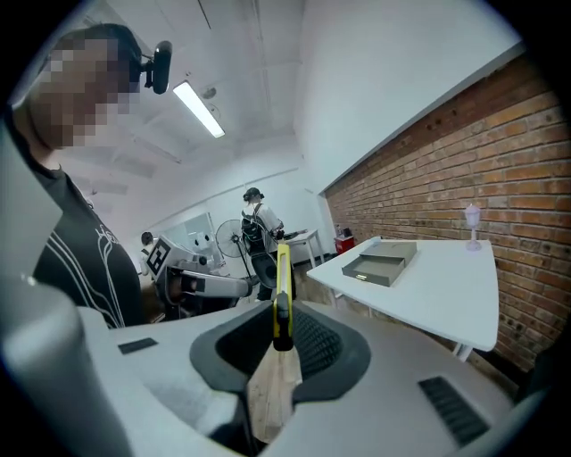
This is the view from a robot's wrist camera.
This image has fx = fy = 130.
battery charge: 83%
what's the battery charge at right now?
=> it's at 83%
Compute the depth of pixel (x=393, y=272) in camera coordinates. I need it in m. Roughly is fine. Number only.
=> 0.40
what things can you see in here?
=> there are a couple of people, white tables, a shallow open box, a pale purple cup-like thing, a standing fan, a brick wall and a yellow and black tool up close.
How far is the point near (x=283, y=286) located from the box near (x=383, y=263)? I need it in m. Roughly is fine. Number only.
=> 0.62
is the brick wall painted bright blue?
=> no, it's reddish-brown
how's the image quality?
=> it's a bright wide fisheye view with dark corners, a bit soft, and one face is pixelated.
When you look at this photo, can you tell me which of the two, the point near (x=283, y=286) or pixel (x=231, y=283), is positioned farther away from the camera that took it?
=> pixel (x=231, y=283)
If I'm looking through this camera, how far away is the box near (x=383, y=263)? I need it in m. Roughly is fine. Number only.
=> 0.53
